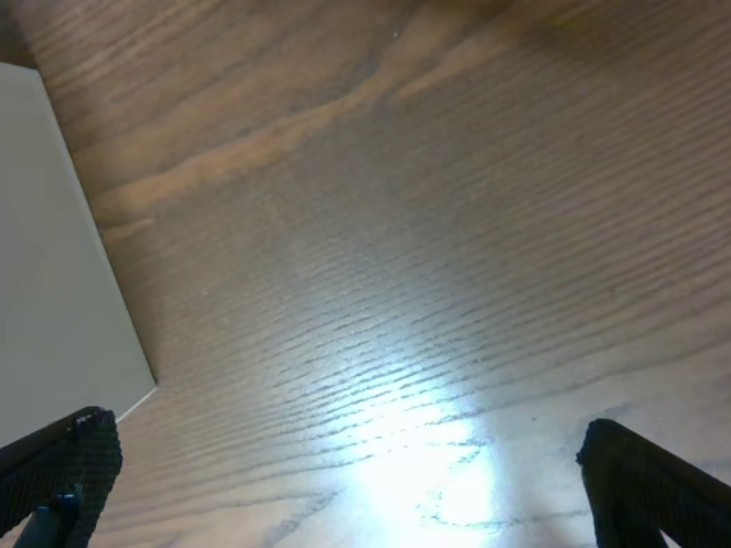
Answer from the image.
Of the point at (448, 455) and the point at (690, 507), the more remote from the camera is the point at (448, 455).
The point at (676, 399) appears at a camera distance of 24.6 cm.
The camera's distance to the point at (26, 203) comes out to 22.2 cm.
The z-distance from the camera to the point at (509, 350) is 25.1 cm.
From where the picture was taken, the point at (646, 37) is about 21.3 cm away.
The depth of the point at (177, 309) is 26.9 cm.
